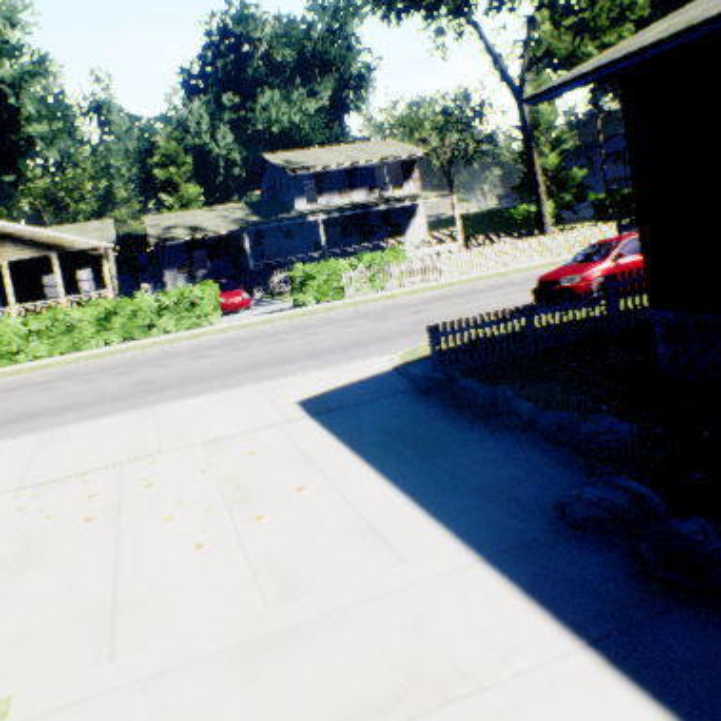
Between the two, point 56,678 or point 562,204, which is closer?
point 56,678

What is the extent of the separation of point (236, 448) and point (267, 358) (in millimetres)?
6976

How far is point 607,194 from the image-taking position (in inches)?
1957

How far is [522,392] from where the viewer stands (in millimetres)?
10060

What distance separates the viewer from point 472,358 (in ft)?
38.3

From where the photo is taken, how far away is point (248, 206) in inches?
1800

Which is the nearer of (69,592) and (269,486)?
(69,592)

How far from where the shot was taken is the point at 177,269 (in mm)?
40935

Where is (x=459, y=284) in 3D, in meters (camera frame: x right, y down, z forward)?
(4.04, -3.34, 25.60)

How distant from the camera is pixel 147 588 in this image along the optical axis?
5839 millimetres

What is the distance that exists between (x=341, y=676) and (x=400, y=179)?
147 ft

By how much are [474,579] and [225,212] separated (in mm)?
42915

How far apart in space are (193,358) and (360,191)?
2997 centimetres

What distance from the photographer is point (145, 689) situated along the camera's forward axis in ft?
14.9

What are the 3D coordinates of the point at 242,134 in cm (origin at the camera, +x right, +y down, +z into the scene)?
(-1217, -2336, 5916)

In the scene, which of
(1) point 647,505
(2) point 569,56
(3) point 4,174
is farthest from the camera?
(3) point 4,174

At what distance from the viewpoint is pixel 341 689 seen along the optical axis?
431 centimetres

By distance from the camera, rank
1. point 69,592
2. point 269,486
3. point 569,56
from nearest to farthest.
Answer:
point 69,592
point 269,486
point 569,56

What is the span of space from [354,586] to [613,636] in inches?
78.2

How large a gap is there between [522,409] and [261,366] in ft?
27.6

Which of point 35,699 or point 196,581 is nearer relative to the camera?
point 35,699

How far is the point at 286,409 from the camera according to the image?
11016 millimetres

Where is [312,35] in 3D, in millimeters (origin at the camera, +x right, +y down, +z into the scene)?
(-5256, -35692, 62360)
